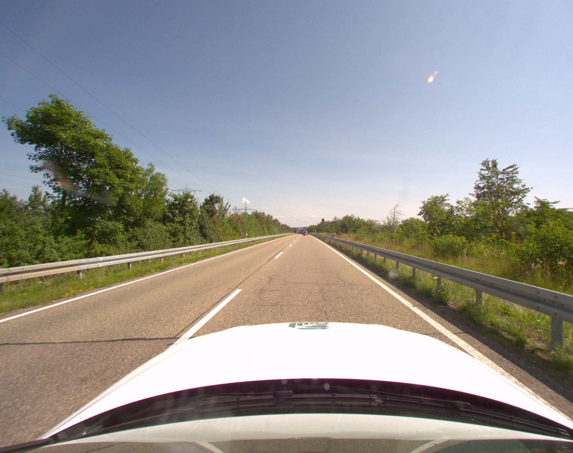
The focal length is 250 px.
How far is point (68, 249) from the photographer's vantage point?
11.9m

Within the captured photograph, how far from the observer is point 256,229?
49.3 m

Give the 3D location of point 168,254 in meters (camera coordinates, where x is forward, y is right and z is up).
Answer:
(12.03, -5.50, -1.31)

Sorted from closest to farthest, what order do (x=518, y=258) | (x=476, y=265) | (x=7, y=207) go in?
(x=518, y=258)
(x=476, y=265)
(x=7, y=207)

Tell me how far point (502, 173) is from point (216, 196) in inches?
1038

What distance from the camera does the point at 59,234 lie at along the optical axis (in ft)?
39.4

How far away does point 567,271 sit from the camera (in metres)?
6.12

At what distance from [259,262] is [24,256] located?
8736 mm

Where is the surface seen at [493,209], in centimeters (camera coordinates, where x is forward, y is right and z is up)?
(1391, 1250, 98)

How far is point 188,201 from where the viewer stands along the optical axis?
73.7ft

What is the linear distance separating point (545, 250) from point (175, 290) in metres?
11.0

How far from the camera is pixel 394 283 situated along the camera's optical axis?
6.60 m

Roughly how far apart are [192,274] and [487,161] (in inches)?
863

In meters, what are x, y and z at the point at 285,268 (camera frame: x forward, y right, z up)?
(9.93, -0.01, -1.69)

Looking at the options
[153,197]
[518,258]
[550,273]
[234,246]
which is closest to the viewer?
[550,273]

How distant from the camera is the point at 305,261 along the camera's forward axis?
39.1ft

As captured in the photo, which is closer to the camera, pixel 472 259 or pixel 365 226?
pixel 472 259

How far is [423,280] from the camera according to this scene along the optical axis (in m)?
6.18

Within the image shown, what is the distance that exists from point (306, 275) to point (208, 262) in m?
6.42

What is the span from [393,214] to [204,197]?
28.9m

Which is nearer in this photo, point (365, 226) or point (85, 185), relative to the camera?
point (85, 185)

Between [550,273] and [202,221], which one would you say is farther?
[202,221]

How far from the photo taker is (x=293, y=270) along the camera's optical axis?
31.1ft
